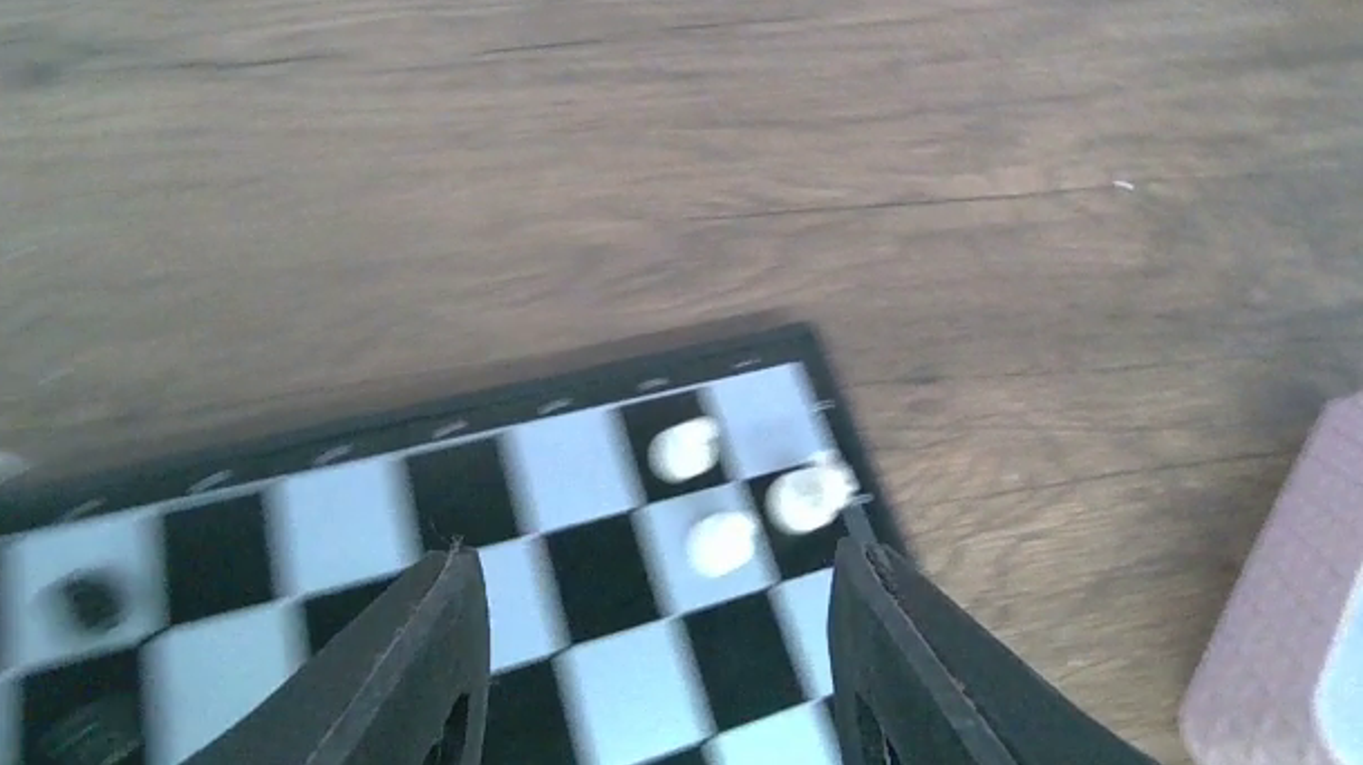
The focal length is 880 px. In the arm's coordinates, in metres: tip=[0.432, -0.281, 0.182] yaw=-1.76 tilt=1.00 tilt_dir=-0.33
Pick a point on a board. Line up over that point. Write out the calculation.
Board: pixel (654, 685)
Where the gripper would land: (536, 720)
Offset right in the picture ≈ 0.030 m
Offset up in the picture ≈ 0.009 m
Picture right, in the arm's axes = (cos(yaw), sin(yaw)) = (cos(-1.76), sin(-1.76)) = (-0.188, -0.982)
Picture up, in the arm's axes = (-sin(yaw), cos(yaw)) = (0.982, -0.188)
Move = offset right × picture right + offset up × picture up = 0.030 × (-0.188, -0.982) + 0.009 × (0.982, -0.188) = (0.003, -0.031) m
New position = tip + move = (0.432, -0.281) + (0.003, -0.031) = (0.435, -0.312) m
Distance to move = √(0.003² + (-0.031)²) = 0.031 m
Lined up to begin with (within 0.02 m)? 0.031 ≥ 0.02, so no
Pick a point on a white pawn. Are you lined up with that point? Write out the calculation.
White pawn: pixel (683, 450)
Where the gripper would land: (536, 720)
Offset right in the picture ≈ 0.038 m
Offset up in the picture ≈ 0.072 m
Picture right, in the arm's axes = (cos(yaw), sin(yaw)) = (cos(-1.76), sin(-1.76)) = (-0.188, -0.982)
Picture up, in the arm's axes = (-sin(yaw), cos(yaw)) = (0.982, -0.188)
Move = offset right × picture right + offset up × picture up = 0.038 × (-0.188, -0.982) + 0.072 × (0.982, -0.188) = (0.064, -0.051) m
New position = tip + move = (0.432, -0.281) + (0.064, -0.051) = (0.496, -0.332) m
Distance to move = √(0.064² + (-0.051)²) = 0.082 m
Lined up (within 0.02 m)? 0.082 ≥ 0.02, so no
